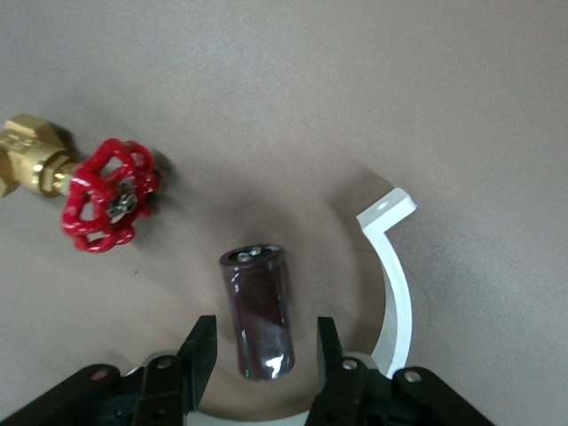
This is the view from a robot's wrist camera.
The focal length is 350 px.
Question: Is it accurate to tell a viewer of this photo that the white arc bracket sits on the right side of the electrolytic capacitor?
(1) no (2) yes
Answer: (2) yes

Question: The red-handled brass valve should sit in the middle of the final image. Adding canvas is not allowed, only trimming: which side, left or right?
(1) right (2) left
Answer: (1) right

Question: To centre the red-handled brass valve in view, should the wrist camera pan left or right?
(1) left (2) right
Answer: (1) left

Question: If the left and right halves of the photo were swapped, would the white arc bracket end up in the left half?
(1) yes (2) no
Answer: (1) yes

